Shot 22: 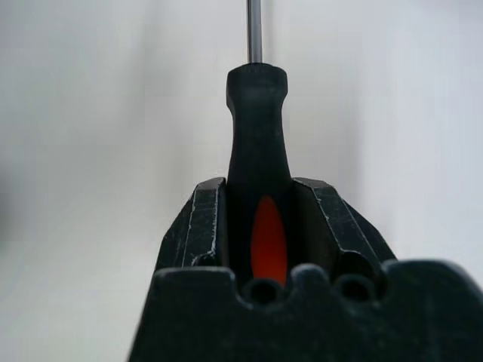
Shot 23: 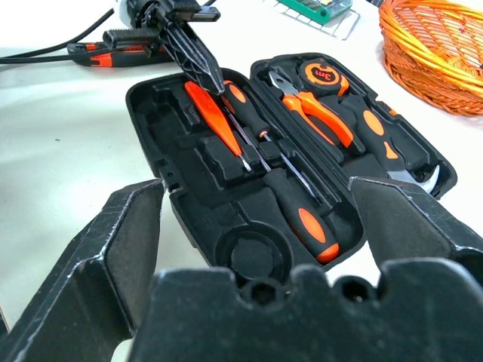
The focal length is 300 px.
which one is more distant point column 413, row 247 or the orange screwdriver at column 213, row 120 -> orange screwdriver at column 213, row 120
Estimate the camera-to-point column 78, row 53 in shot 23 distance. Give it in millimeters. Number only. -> 323
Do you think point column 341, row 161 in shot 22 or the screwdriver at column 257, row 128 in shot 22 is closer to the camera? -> screwdriver at column 257, row 128 in shot 22
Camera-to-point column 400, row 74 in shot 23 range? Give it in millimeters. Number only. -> 417
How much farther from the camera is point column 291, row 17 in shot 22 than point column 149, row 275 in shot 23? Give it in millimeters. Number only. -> 81
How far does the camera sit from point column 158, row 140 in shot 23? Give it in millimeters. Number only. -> 274
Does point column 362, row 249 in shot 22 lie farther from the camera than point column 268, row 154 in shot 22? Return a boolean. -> False
